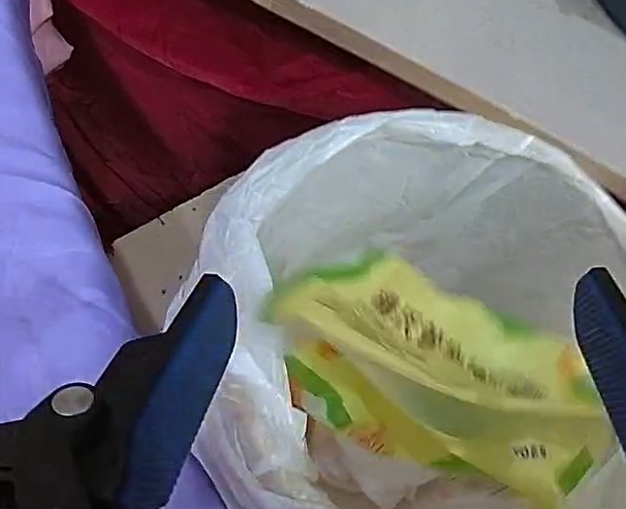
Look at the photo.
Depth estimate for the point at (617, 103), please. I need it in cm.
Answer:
approximately 35.6 cm
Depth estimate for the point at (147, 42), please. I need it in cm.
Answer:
approximately 49.5 cm
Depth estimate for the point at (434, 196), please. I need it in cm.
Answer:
approximately 37.1 cm
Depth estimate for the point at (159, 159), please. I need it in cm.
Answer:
approximately 71.0 cm
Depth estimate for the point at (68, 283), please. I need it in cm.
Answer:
approximately 27.4 cm
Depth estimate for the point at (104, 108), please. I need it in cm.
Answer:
approximately 69.3 cm
